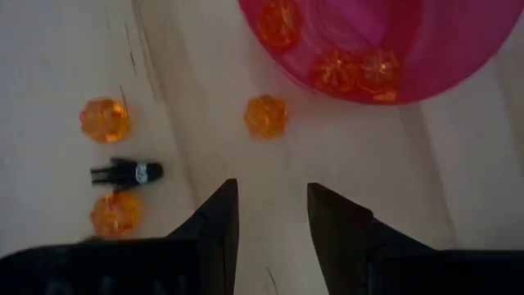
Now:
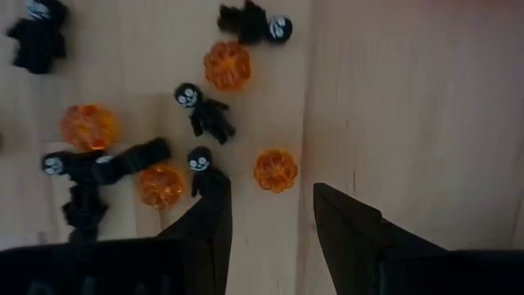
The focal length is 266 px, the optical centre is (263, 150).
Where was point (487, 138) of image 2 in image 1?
[394, 202]
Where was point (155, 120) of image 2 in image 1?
hidden
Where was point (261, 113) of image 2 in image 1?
hidden
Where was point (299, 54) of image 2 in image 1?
[185, 183]
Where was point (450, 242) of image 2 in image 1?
out of view
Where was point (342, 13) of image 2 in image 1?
[211, 138]
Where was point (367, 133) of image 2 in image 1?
[271, 232]
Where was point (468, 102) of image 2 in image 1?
[359, 175]
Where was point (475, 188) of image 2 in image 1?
hidden
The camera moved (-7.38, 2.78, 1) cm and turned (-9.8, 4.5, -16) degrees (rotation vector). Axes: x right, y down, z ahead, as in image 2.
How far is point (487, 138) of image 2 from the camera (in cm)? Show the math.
Same point in image 1: (394, 202)
Lens distortion: small
Corrected for the turn = (394, 202) rotated by (9.8, -4.5, 16) degrees = (354, 185)
Parallax in x = 354 - 487 = -133 px
Pixels from centre = 354 - 263 = 91 px
Depth = (focal length × move right - pixels from centre × move ahead) / parallax = (266 × (-7.38) - 91 × 1) / (-133) = (-1963.08 - 91) / (-133) = -2054.08 / (-133) = 15.4 cm
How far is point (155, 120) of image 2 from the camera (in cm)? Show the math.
Same point in image 1: hidden, so can't triangulate
Depth ≈ 13.7 cm
